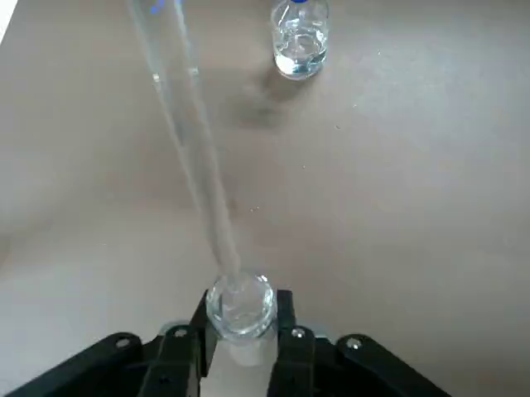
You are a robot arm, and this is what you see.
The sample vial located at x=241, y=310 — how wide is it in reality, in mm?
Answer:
Roughly 29 millimeters
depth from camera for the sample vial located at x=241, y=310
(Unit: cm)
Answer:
Roughly 12.2 centimeters
